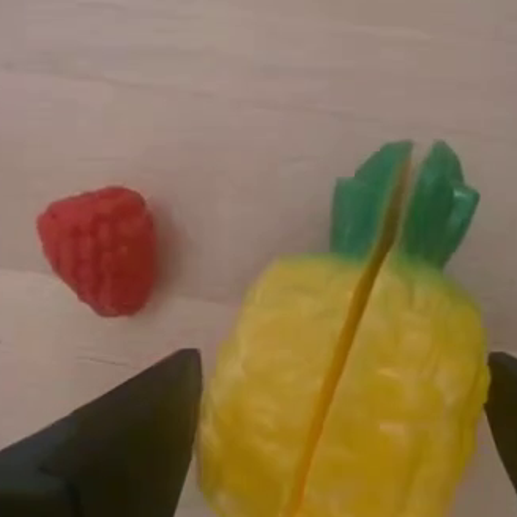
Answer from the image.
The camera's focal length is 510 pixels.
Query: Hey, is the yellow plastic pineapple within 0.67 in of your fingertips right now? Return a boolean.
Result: false
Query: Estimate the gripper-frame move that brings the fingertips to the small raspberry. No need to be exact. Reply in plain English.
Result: Estimate: 2 in left, 1 in up and 0 in forward.
